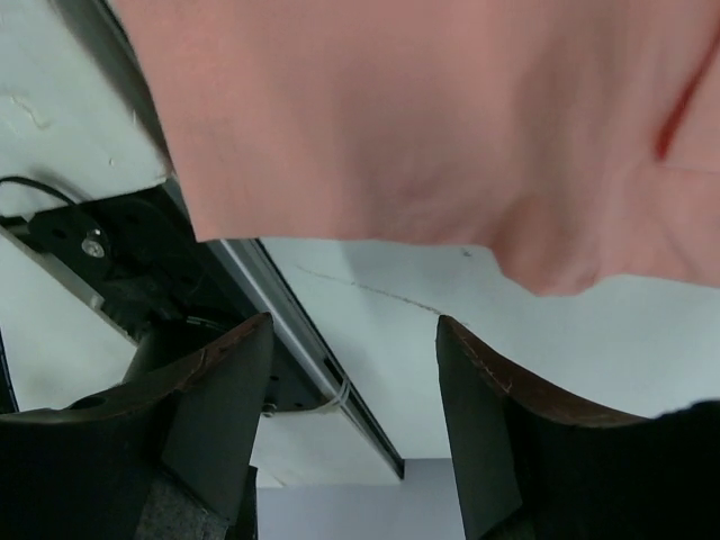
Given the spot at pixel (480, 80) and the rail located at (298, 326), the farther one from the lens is the rail located at (298, 326).
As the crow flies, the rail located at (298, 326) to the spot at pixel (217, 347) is 15.3 cm.
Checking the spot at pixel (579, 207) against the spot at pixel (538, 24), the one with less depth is the spot at pixel (538, 24).
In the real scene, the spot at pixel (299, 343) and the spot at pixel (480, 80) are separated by 18.3 cm, point to point.
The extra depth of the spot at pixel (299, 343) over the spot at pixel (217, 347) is 15.7 cm.
